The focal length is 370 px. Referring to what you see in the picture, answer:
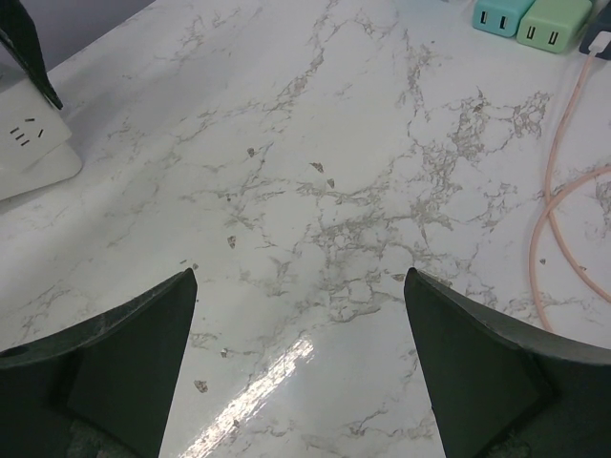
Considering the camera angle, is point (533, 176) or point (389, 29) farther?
point (389, 29)

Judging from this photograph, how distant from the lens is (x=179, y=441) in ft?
0.762

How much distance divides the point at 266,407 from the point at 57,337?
0.173 m

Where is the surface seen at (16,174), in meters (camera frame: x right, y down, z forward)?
(-0.249, -0.048, 0.320)

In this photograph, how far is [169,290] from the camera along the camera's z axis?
124 mm

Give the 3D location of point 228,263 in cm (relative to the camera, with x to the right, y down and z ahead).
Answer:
(-5.7, 2.6, 28.2)

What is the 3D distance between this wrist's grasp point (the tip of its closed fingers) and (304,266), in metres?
0.121

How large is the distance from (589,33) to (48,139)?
0.453 m

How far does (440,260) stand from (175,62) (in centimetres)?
34.3

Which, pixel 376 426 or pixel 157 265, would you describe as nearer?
pixel 376 426

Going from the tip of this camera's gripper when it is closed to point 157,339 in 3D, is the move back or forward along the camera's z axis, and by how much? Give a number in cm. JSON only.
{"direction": "back", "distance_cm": 3.7}

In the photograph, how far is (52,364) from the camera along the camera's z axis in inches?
2.64

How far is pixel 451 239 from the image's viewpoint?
25.9 cm

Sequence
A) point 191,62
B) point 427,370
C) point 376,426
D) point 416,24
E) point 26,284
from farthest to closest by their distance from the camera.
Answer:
point 191,62 > point 416,24 > point 26,284 > point 376,426 > point 427,370

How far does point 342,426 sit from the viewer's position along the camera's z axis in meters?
0.220

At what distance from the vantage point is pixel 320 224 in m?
0.283

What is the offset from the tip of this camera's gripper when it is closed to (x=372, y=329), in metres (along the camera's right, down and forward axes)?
(0.047, 0.044, 0.092)

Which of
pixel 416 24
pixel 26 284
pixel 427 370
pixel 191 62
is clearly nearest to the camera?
pixel 427 370

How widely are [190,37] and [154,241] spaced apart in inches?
10.02

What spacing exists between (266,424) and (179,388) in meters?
0.064

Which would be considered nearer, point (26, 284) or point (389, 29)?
point (26, 284)

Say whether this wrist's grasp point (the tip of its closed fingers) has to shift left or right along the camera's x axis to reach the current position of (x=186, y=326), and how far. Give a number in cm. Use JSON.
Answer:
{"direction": "left", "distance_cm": 4.2}

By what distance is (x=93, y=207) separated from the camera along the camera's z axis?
0.332 metres

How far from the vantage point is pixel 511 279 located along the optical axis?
240mm

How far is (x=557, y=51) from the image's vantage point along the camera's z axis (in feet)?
1.015

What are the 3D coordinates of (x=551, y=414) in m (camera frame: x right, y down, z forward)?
(0.042, 0.031, 0.063)

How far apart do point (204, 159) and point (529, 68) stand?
11.42 inches
